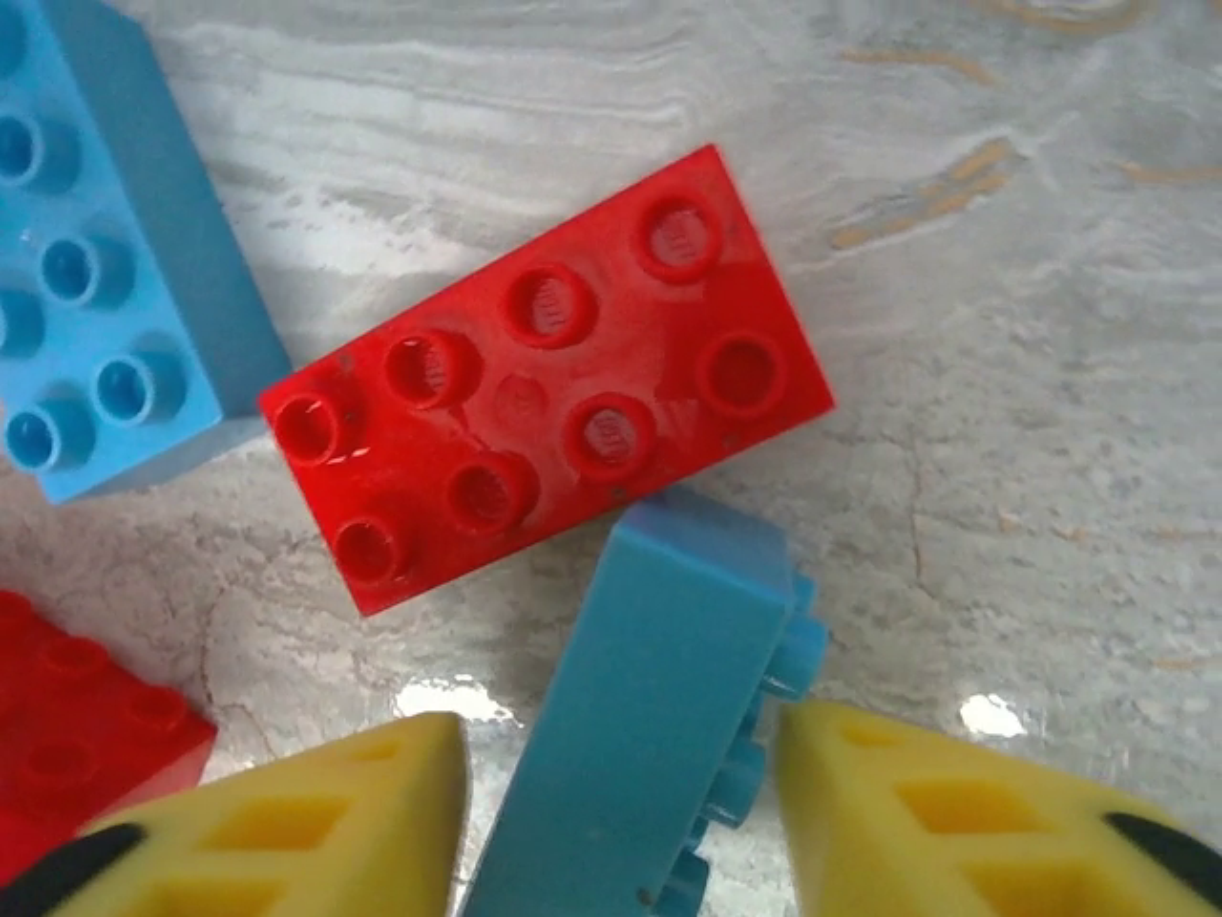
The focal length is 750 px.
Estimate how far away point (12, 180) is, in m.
0.092
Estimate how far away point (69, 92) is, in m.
0.093
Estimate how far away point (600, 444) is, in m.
0.085
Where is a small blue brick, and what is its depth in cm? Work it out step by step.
Location: (697, 625)
Edges: (549, 692), (763, 778)
Span in the image = √((763 - 549)² + (778 - 692)²) = 231 px
Real span ≈ 2.4 cm
Depth = focal length · real span / span in the image = 750 · 2.4 / 231 = 7.8 cm
